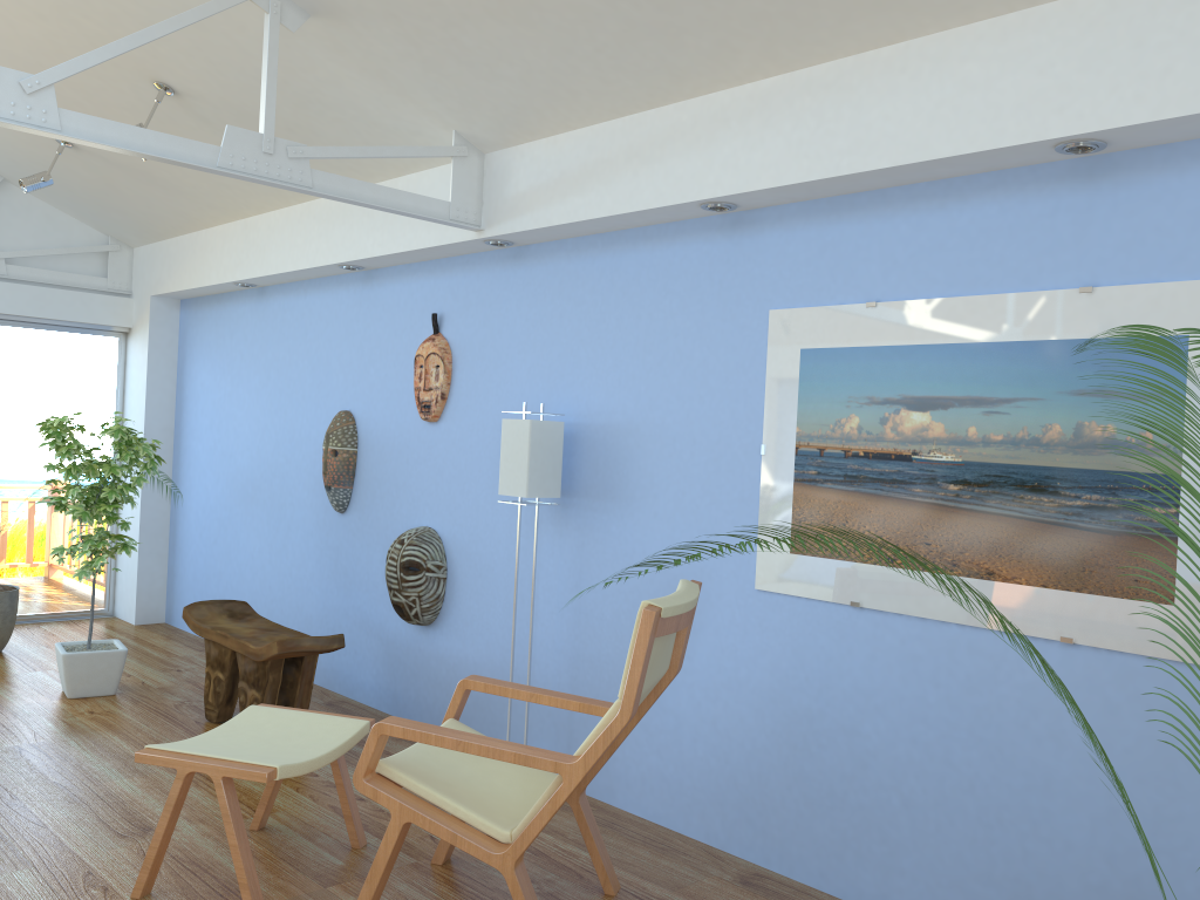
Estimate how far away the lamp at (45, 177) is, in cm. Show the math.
Edge pixels: (23, 191), (73, 145)
True span ≈ 37.0 cm
Apparent span = sqrt((73 - 23)^2 + (191 - 145)^2) = 68 px
Focal length ≈ 1040 px
Distance = focal length * true span / apparent span = 1040 * 37.0 / 68 = 565.9 cm
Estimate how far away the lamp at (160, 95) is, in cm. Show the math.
Edge pixels: (163, 82), (143, 128)
True span ≈ 22.7 cm
Apparent span = sqrt((163 - 143)^2 + (128 - 82)^2) = 50 px
Distance = focal length * true span / apparent span = 1040 * 22.7 / 50 = 472.2 cm
